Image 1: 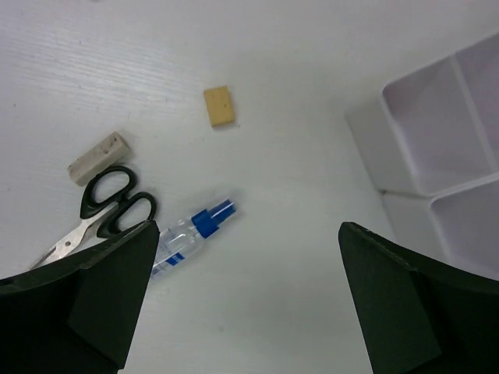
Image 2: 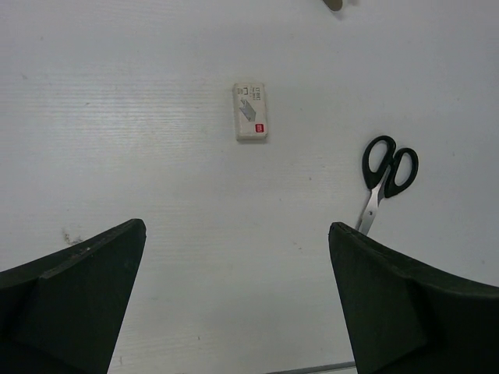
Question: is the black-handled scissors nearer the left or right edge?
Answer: right

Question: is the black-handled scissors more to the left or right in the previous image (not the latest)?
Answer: left

